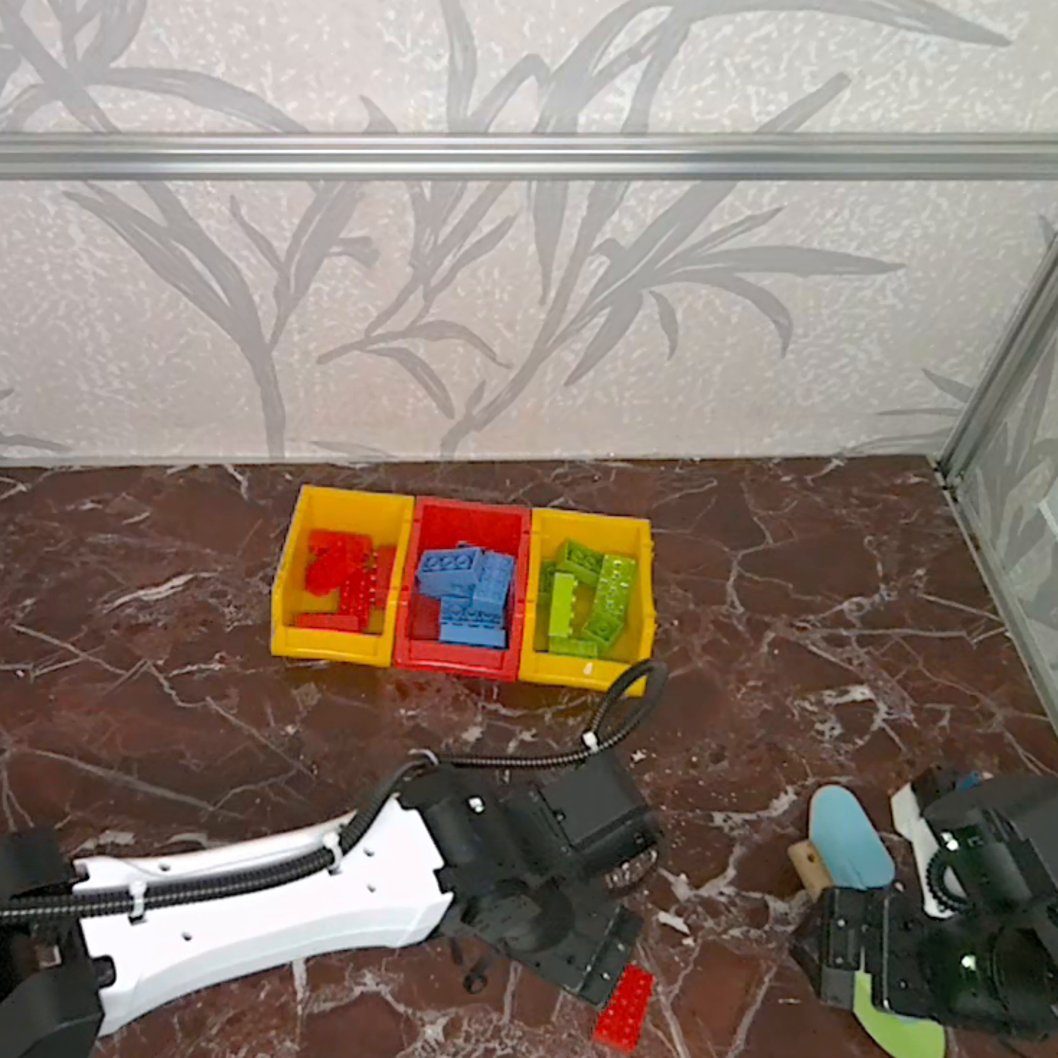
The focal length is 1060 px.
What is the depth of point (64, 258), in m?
1.064
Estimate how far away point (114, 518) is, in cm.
118.5
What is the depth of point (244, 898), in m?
0.476
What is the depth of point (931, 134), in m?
0.971
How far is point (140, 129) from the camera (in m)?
0.955
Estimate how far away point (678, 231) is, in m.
1.048
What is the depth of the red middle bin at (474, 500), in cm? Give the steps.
Physical size ≈ 11.8 cm
Edges: (417, 495), (532, 506)
Apparent size = sqrt((532 - 417)^2 + (506 - 495)^2) = 116 px
Distance = focal length * physical size / apparent size = 1060 * 11.8 / 116 = 107.8 cm
